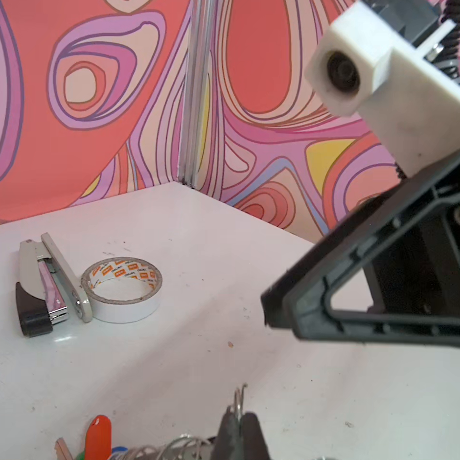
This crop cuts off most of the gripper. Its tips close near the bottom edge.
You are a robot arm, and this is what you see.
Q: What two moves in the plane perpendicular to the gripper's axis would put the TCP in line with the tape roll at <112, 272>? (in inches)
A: Go 6.2in left and 4.8in down.
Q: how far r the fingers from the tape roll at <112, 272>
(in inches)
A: The tape roll at <112, 272> is 14.1in away.
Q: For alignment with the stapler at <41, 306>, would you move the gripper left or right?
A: Left, I think.
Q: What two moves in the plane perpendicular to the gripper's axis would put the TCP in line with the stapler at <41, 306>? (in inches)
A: You'd move 7.5in left and 3.9in down.
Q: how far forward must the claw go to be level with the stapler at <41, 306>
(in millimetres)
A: Looks like 200mm.
